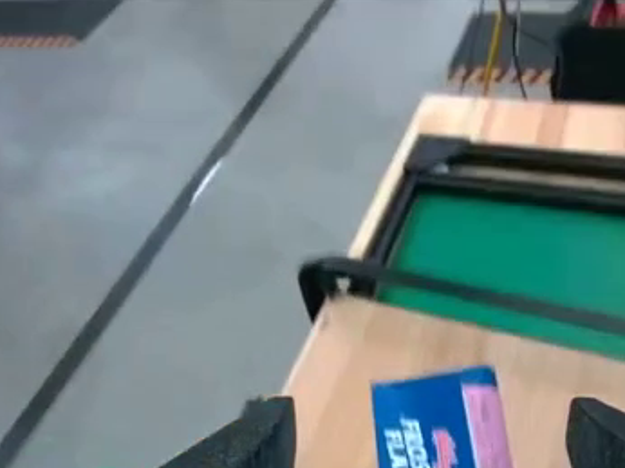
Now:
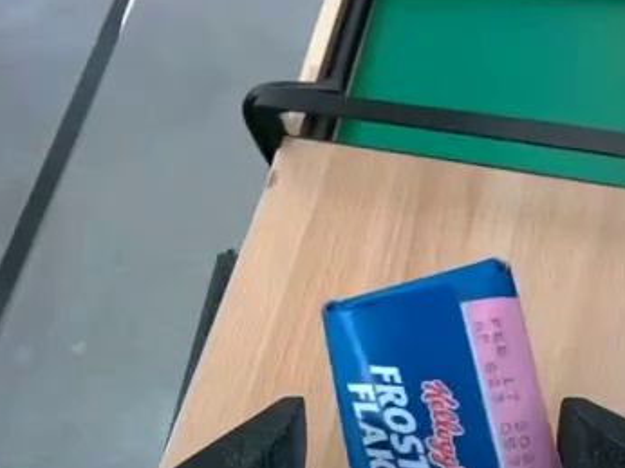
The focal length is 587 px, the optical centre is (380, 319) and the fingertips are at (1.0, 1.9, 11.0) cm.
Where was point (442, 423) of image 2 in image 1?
[444, 456]
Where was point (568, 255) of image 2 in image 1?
[550, 401]
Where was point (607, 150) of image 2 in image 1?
[584, 324]
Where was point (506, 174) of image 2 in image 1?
[508, 336]
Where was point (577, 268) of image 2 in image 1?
[556, 411]
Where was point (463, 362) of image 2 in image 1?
[460, 422]
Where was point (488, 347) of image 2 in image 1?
[477, 415]
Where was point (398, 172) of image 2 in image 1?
[424, 326]
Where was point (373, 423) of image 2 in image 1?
[399, 454]
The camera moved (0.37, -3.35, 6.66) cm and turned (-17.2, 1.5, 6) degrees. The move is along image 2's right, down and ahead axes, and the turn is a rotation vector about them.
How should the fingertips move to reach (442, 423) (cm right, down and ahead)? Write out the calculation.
In image 1: (444, 456)
Lens distortion: small
Without the rotation = (444, 456) rotated by (17.2, -1.5, -6) degrees = (432, 271)
Parallax in y = 271 - 423 = -152 px
Pixels from centre = 271 - 319 = -48 px
Depth = (focal length * move down - pixels from centre * move ahead) / parallax = (587 * (-3.35) - (-48) * 6.66) / (-152) = (-1966.45 - (-319.68)) / (-152) = -1646.77 / (-152) = 10.8 cm
Right of the camera = (x - centre x) * depth / focal length = (442 - 380) * 10.8 / 587 = 1.1 cm
Down from the camera = (y - centre y) * depth / focal length = (423 - 319) * 10.8 / 587 = 1.9 cm
From the fingertips = (right, down, depth) - fingertips = (1.1, 1.9, 10.8) - (1.0, 1.9, 11.0) = (0.1, 0.0, -0.2) cm
Between the fingers? yes
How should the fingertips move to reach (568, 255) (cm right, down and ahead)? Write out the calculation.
In image 1: (550, 401)
Lens distortion: small
Without the rotation = (550, 401) rotated by (17.2, -1.5, -6) degrees = (533, 206)
Parallax in y = 206 - 255 = -49 px
Pixels from centre = 206 - 319 = -113 px
Depth = (focal length * move down - pixels from centre * move ahead) / parallax = (587 * (-3.35) - (-113) * 6.66) / (-49) = (-1966.45 - (-752.58)) / (-49) = -1213.87 / (-49) = 24.8 cm
Right of the camera = (x - centre x) * depth / focal length = (568 - 380) * 24.8 / 587 = 7.9 cm
Down from the camera = (y - centre y) * depth / focal length = (255 - 319) * 24.8 / 587 = -2.7 cm
From the fingertips = (right, down, depth) - fingertips = (7.9, -2.7, 24.8) - (1.0, 1.9, 11.0) = (6.9, -4.6, 13.8) cm
Between the fingers? no
